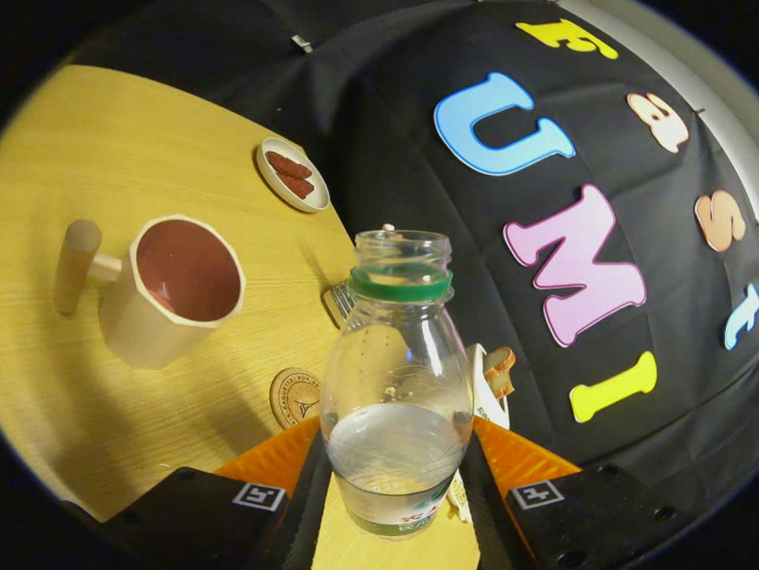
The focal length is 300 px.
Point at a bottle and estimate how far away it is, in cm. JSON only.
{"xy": [395, 386], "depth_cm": 9.4}
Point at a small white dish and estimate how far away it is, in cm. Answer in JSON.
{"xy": [310, 205], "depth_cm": 54.7}
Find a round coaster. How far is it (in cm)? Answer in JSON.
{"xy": [294, 398], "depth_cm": 28.9}
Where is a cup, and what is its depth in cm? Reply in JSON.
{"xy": [172, 299], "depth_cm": 19.2}
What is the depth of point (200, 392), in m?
0.205
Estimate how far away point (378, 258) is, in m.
0.090
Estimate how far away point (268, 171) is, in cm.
48.0
